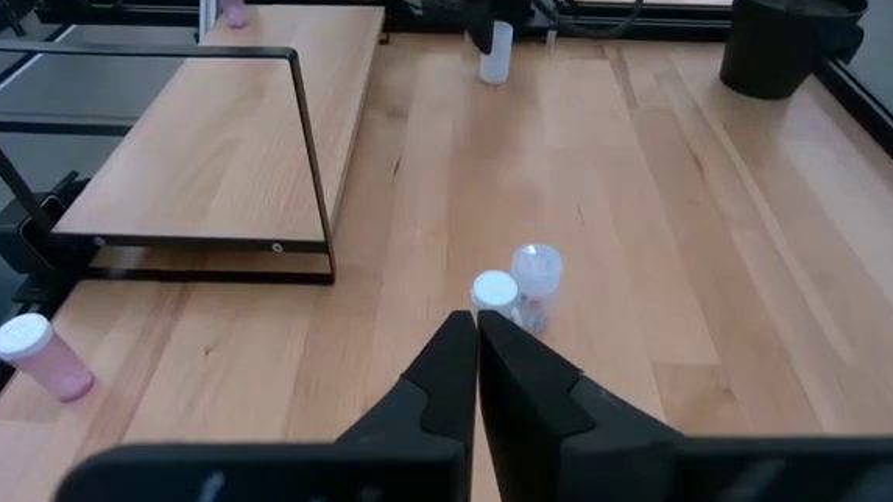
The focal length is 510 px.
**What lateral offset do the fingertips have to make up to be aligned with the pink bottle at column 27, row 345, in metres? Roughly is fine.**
Left by 0.24 metres.

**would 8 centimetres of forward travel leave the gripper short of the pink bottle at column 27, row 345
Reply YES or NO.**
YES.

